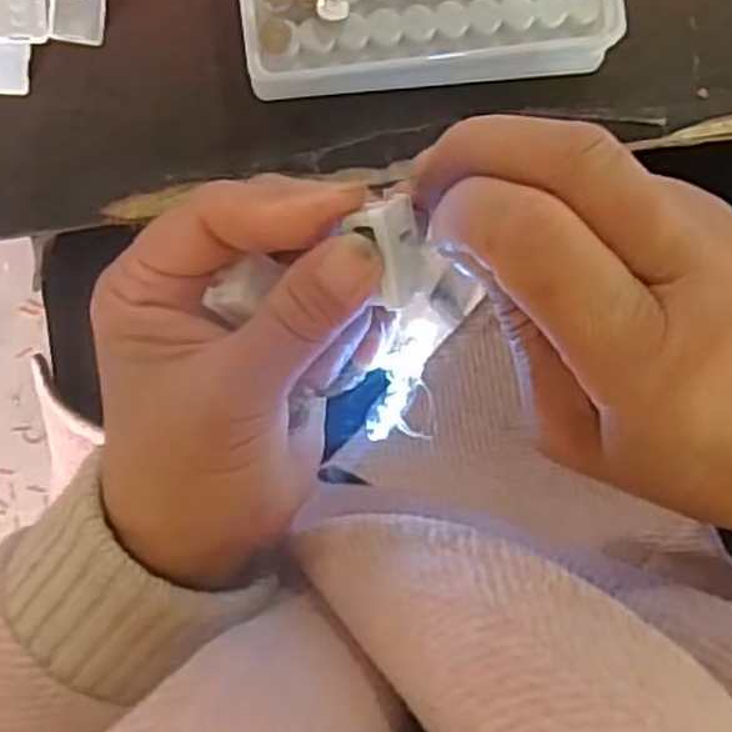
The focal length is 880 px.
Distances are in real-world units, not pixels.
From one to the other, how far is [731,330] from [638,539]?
0.749 ft

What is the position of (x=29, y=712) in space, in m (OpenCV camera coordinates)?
(-0.101, 0.102, 0.277)

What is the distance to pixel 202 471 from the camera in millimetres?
236

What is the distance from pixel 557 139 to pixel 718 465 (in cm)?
8.1

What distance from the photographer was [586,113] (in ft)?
1.064

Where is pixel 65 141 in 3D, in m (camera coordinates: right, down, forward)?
(-0.111, -0.083, 0.311)

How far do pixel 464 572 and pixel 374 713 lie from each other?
0.156ft

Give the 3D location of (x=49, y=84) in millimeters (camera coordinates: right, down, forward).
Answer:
(-116, -103, 305)

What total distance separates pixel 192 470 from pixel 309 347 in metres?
0.045

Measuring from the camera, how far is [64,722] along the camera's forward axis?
0.914ft

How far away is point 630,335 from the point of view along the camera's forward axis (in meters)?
0.181

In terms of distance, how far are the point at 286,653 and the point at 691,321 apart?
14.5 cm

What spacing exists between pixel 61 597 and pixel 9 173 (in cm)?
15.1

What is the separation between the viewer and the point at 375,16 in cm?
28.3

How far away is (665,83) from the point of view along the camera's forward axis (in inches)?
12.83

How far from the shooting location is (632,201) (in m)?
0.181

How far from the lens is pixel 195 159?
317 mm

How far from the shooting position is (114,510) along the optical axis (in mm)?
258
